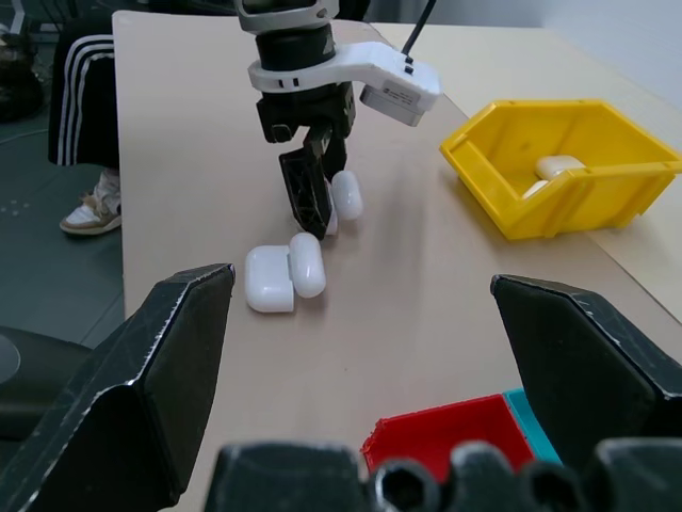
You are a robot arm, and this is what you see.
- Need to know the nearer one: point (338, 369) or point (360, 277).
- Point (338, 369).
- I need to know: is point (556, 208) over 20 centimeters from the camera? (yes/no)
- Yes.
- Where along the depth axis is point (417, 222), counting from the camera?
- 35.2 centimeters.
- How far does the camera sit from point (94, 56)?
- 82.6 centimeters.
- In the actual world, point (631, 287) is how far from point (556, 208)?
- 8.5 centimeters.
- Distance of point (589, 171) from the lens?
- 31.6 centimeters.
- how far is it point (338, 369) to point (94, 56)
- 88.2 centimeters.
